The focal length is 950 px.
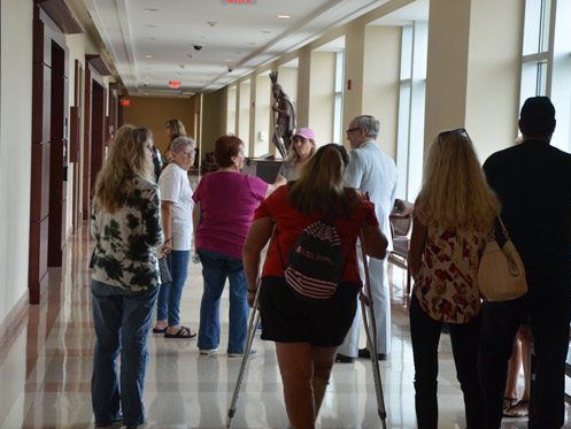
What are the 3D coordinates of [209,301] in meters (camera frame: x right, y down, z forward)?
(-0.51, 0.59, 6.43)

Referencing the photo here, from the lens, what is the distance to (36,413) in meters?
5.07

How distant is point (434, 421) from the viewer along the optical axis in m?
4.12

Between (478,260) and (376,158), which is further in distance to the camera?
(376,158)

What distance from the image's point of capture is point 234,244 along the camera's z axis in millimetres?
6181

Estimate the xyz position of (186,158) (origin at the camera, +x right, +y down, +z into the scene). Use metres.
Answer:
(-0.71, -0.41, 6.86)

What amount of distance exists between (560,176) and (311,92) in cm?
1260

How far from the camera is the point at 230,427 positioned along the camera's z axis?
465 centimetres

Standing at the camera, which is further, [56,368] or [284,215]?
[56,368]

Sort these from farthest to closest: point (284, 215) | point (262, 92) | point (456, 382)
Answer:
point (262, 92), point (456, 382), point (284, 215)

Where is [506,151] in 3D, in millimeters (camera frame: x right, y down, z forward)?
(1036, -297, 4434)

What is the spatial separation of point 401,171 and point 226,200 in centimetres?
674

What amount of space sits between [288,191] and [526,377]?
218 cm

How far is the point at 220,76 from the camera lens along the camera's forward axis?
27.0 m

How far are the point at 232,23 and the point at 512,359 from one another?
9.72 metres

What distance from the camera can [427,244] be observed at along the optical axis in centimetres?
410

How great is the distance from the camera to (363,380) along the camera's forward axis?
6.04 m

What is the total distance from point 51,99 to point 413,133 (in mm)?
4597

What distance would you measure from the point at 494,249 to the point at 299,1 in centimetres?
792

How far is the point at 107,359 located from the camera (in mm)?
4783

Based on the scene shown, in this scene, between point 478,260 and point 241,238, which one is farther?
point 241,238

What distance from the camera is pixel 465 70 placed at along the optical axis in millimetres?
8813

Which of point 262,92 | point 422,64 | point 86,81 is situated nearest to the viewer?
point 422,64
